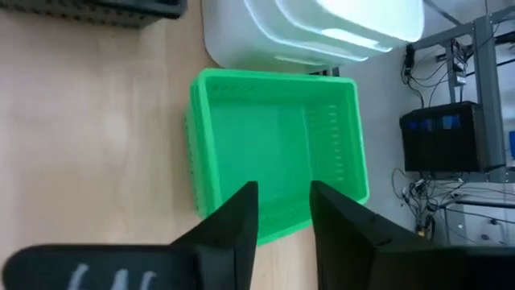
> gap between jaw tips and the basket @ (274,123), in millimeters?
I estimate 145 millimeters.
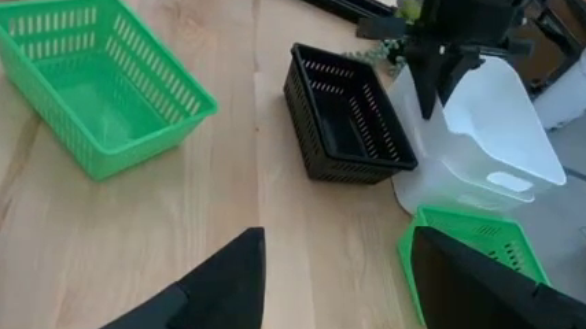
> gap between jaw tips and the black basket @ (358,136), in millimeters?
I estimate 410 millimeters.
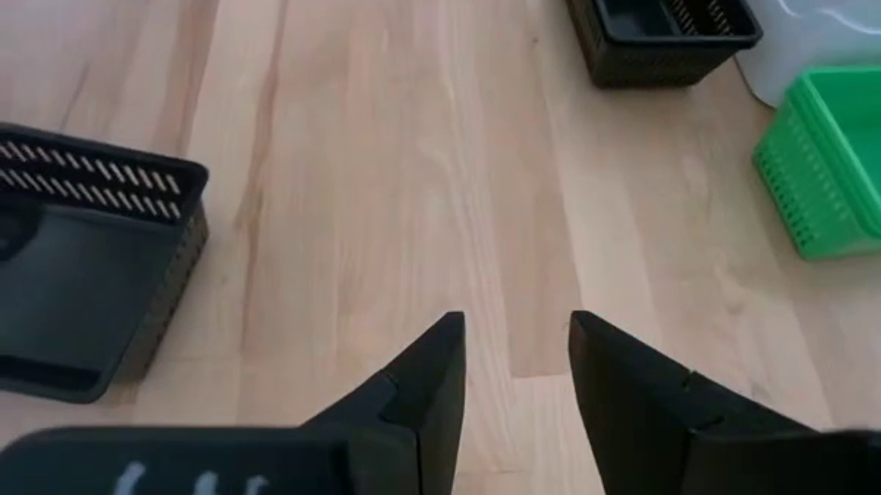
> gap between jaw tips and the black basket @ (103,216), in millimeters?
I estimate 256 millimeters.
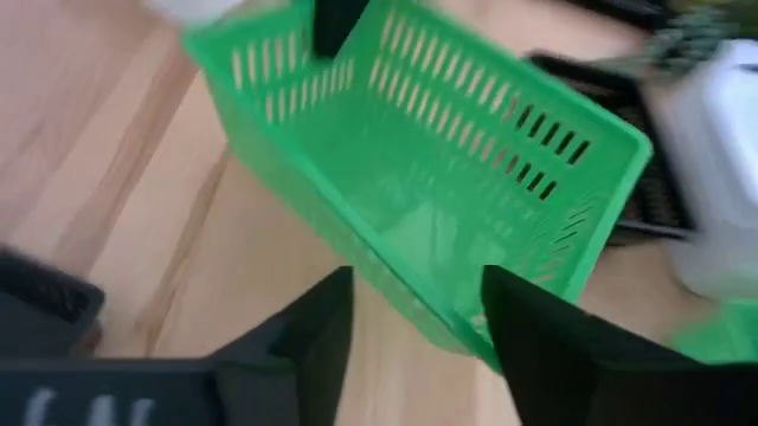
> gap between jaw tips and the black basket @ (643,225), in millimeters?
I estimate 217 millimeters.
